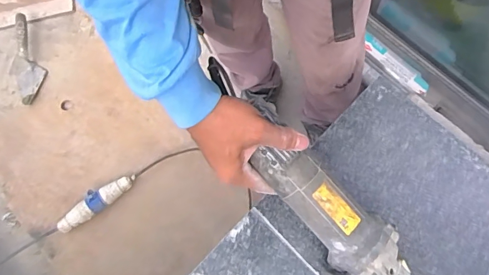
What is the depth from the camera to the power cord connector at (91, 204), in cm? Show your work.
Opposite edges: (57, 231), (134, 174)
Physical size across the view ≈ 24.6 cm
Size in pixels = √((134 − 57)² + (231 − 174)²) = 96 px
Focal length ≈ 420 px
Depth = focal length × physical size ÷ size in pixels = 420 × 24.6 ÷ 96 = 107.6 cm
